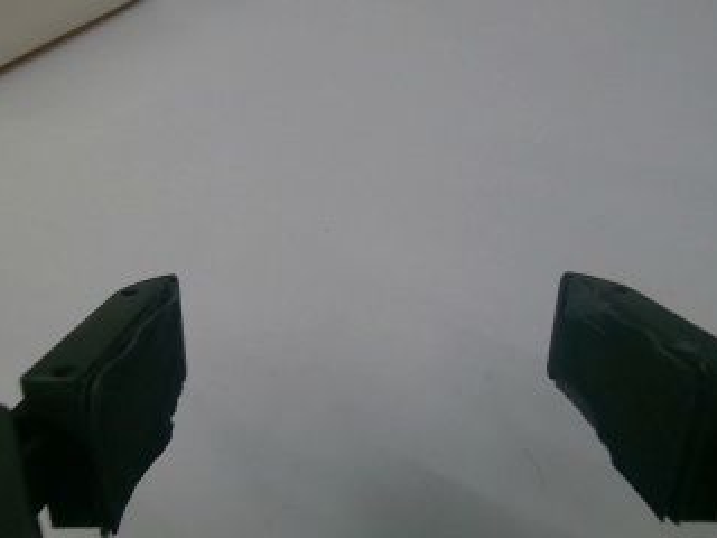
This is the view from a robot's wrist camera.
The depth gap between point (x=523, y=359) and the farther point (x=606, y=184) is five centimetres.
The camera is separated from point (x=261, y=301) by seventeen centimetres.
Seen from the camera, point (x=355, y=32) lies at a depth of thirty-two centimetres.
